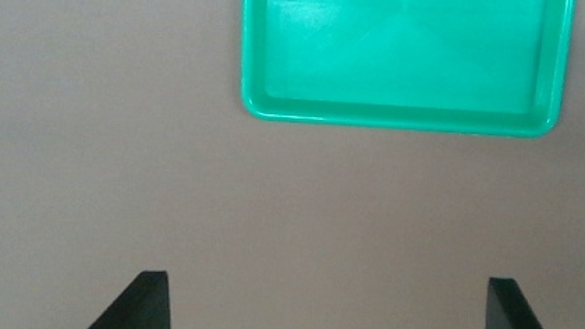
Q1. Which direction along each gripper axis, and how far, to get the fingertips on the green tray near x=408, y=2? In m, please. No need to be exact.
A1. 0.06 to the right; 0.13 up; 0.42 forward

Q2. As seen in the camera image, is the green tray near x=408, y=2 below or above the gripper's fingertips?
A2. above

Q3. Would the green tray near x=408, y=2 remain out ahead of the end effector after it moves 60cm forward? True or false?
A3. false

